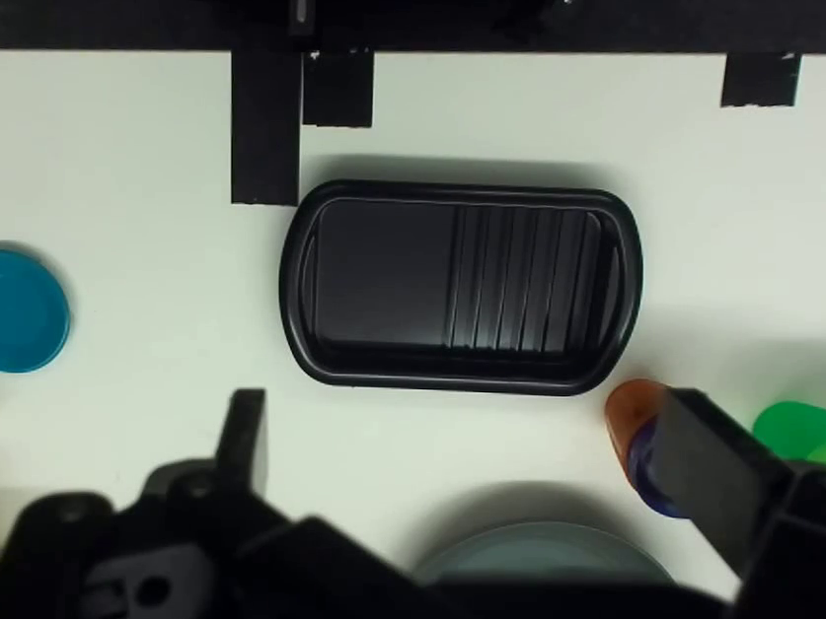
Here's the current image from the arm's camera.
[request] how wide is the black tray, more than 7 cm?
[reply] Yes
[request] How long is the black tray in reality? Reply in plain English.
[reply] It measures roughly 25.6 cm.
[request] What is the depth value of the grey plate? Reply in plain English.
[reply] About 60.3 cm.
